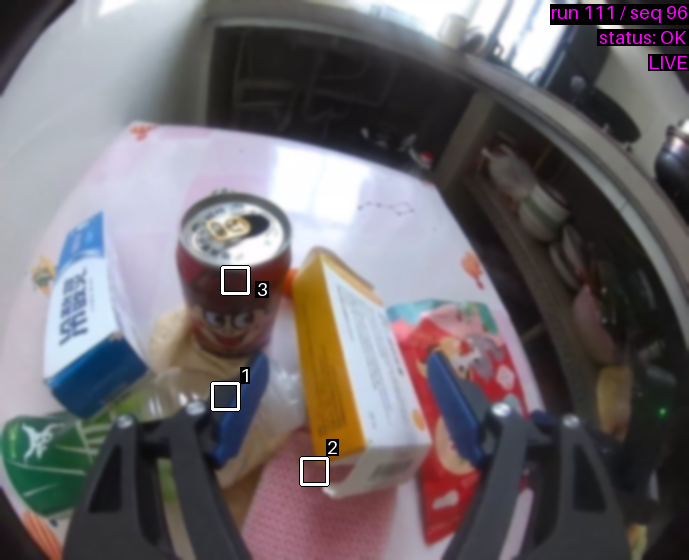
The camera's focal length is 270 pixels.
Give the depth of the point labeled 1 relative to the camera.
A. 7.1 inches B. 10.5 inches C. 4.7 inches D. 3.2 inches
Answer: D. 3.2 inches
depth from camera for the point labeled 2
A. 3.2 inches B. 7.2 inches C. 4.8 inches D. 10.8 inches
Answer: C. 4.8 inches
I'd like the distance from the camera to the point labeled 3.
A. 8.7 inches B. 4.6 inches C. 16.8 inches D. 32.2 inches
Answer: B. 4.6 inches
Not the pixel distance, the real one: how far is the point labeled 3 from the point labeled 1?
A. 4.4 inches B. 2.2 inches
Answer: B. 2.2 inches
